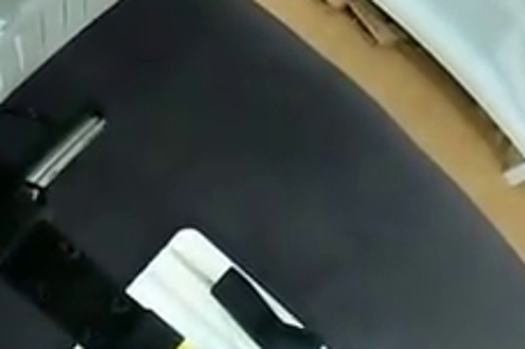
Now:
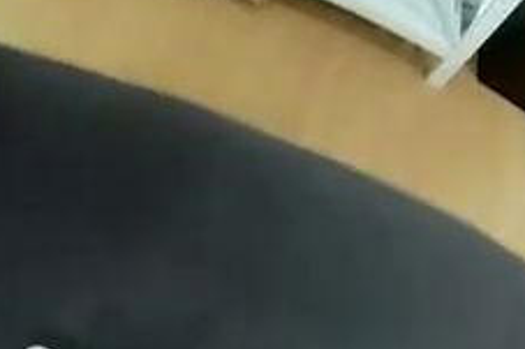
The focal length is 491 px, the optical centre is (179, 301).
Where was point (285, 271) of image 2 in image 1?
[403, 254]
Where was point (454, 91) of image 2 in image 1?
[523, 193]
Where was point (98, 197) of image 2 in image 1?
[278, 133]
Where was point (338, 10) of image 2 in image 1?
[449, 80]
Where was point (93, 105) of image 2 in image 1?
[292, 60]
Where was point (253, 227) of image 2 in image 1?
[389, 209]
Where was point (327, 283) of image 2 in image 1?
[430, 277]
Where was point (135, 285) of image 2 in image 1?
[289, 214]
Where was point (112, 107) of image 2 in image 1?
[306, 69]
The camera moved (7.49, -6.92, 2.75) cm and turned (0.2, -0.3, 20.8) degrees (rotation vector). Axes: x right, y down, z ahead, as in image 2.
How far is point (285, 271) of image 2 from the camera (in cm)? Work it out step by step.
Same point in image 1: (403, 254)
Lens distortion: too large to triangulate
Depth by eye ≈ 29.7 cm
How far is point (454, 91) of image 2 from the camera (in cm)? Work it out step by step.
Same point in image 1: (523, 193)
Lens distortion: too large to triangulate
Depth by eye ≈ 122.5 cm
